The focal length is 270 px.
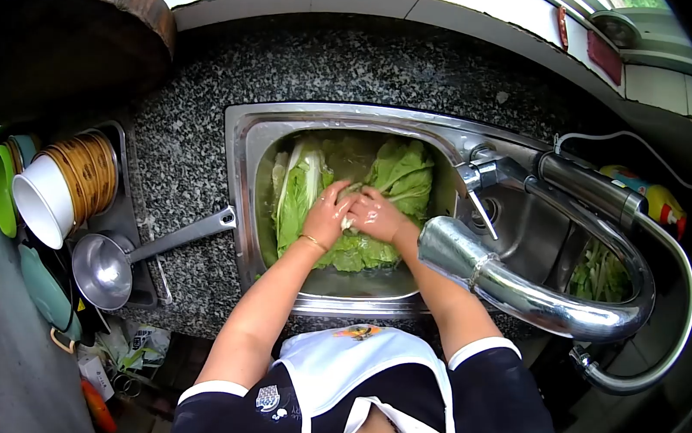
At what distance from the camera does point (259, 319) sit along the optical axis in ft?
1.042

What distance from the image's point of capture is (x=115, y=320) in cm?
65.5

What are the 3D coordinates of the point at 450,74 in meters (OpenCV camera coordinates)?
(0.150, -0.207, 0.325)

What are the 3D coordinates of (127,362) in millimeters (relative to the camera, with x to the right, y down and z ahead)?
(-984, 627, 751)

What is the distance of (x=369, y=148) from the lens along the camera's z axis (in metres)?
0.482

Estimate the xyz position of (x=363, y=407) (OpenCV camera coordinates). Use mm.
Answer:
(18, 177, 203)

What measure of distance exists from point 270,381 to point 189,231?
253 millimetres

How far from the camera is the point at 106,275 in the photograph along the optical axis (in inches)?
15.54

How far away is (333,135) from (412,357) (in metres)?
0.388

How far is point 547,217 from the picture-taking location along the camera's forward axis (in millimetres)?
522

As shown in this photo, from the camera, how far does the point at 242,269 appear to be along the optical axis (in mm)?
441

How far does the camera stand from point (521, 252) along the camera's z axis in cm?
58.6

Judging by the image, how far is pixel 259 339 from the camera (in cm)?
31.2

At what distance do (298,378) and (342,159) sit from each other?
1.255 feet

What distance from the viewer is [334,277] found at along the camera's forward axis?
0.551 metres

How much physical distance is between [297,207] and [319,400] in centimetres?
35.1

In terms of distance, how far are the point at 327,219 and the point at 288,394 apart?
0.981 ft
